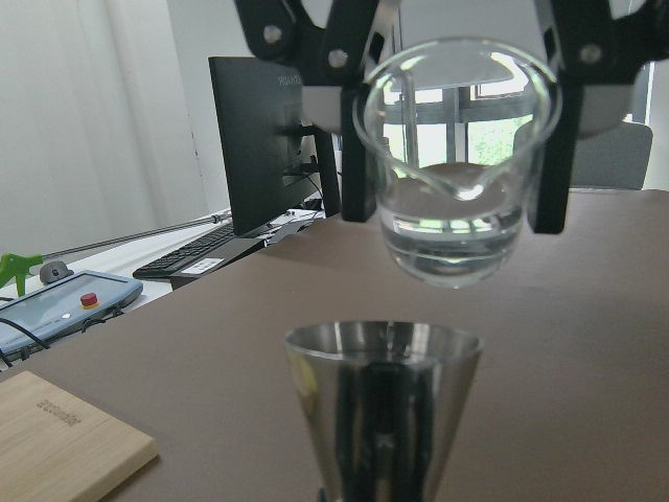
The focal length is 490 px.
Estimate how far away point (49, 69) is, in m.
2.398
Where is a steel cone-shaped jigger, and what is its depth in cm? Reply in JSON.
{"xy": [382, 386], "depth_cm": 9.6}
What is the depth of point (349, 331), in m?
0.132
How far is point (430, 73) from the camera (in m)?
0.130
